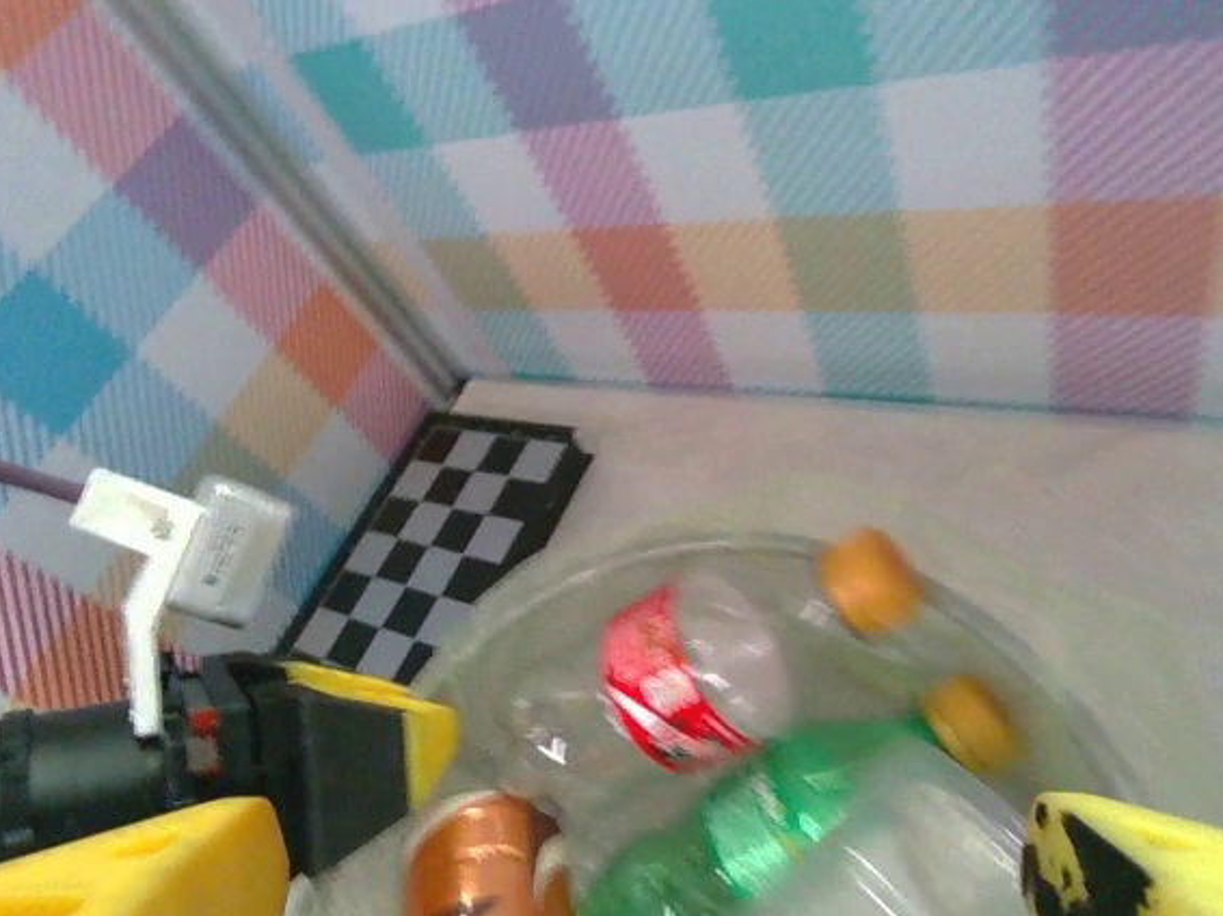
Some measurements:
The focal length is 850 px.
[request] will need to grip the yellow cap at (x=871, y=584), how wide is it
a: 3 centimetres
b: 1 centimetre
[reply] a
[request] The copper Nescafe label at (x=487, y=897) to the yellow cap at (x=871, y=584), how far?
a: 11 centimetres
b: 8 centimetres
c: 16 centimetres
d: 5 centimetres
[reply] c
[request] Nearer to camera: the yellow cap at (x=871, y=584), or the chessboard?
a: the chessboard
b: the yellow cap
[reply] b
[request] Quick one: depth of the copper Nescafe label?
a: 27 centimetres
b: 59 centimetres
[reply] a
